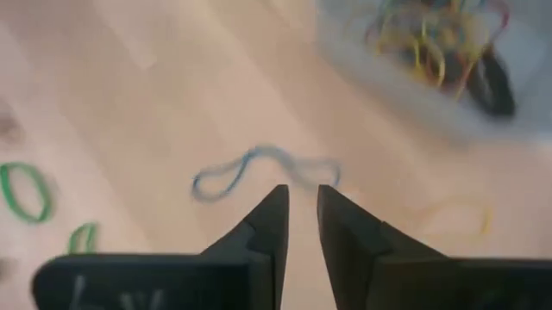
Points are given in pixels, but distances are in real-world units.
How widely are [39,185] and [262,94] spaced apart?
0.247m

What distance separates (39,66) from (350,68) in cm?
32.7

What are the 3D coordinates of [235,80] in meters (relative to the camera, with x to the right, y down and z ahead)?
(-0.039, -0.073, 0.276)

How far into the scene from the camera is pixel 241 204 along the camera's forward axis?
26.2 centimetres

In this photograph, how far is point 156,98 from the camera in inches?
11.10

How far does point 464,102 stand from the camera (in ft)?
0.806

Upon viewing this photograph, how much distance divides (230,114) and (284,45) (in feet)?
0.284

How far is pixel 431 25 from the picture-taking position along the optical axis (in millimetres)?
257

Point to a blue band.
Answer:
(254, 154)

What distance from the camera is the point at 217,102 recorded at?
27.5 centimetres

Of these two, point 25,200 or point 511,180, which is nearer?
point 511,180

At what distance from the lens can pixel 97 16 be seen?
11.76 inches

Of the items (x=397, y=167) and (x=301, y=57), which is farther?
(x=301, y=57)

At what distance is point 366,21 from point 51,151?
34.3cm

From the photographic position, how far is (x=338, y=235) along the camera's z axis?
7.9 cm

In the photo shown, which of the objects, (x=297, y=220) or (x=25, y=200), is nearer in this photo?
(x=297, y=220)

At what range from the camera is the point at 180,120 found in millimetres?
277

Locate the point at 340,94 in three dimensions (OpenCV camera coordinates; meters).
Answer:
(0.061, -0.056, 0.264)
